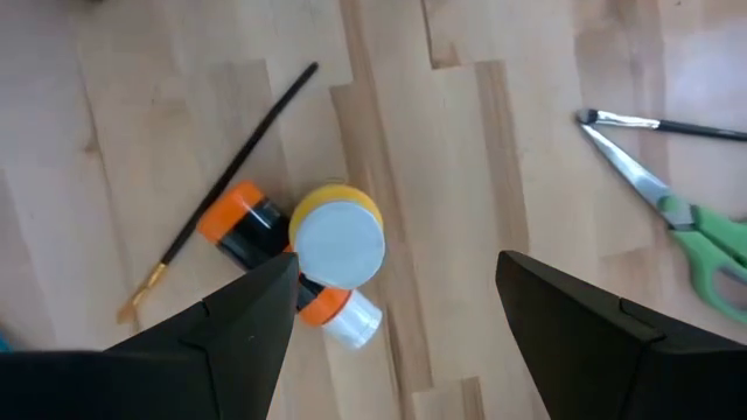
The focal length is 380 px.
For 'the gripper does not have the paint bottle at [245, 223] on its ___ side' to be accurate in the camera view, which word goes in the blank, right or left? Right
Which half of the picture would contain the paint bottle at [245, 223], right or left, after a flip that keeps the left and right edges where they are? Left
